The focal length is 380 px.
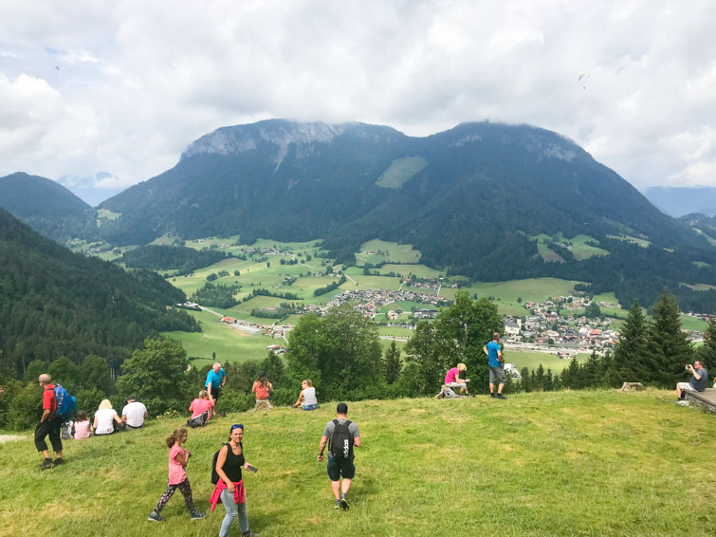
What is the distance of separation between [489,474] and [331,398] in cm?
2806

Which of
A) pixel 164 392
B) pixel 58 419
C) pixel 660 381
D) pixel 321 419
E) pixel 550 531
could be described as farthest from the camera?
pixel 164 392

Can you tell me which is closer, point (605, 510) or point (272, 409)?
point (605, 510)

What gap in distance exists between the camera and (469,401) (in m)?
20.4

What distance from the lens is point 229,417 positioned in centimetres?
1955

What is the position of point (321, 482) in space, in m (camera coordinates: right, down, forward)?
(-1.15, 6.92, 12.18)

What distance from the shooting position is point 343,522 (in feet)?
31.2

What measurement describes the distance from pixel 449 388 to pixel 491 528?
1385 cm

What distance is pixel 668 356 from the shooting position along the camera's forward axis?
39197mm

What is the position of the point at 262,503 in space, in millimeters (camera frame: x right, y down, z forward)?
(-2734, 6761, 10844)

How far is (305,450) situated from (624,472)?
35.5 ft

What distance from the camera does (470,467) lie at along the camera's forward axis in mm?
12850

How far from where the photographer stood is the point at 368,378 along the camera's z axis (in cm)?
4275

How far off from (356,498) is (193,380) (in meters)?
71.8

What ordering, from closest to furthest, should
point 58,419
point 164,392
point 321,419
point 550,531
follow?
point 550,531, point 58,419, point 321,419, point 164,392

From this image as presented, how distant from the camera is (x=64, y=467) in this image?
43.8 ft

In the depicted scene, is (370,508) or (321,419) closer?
(370,508)

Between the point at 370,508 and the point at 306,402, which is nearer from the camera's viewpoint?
the point at 370,508

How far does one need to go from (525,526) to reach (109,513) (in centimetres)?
1074

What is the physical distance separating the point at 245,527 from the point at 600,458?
11889 millimetres

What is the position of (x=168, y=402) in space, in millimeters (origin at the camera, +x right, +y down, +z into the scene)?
(-23843, 17117, 47846)

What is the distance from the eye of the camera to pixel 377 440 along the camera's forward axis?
15.5 metres

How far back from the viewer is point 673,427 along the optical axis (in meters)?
16.1
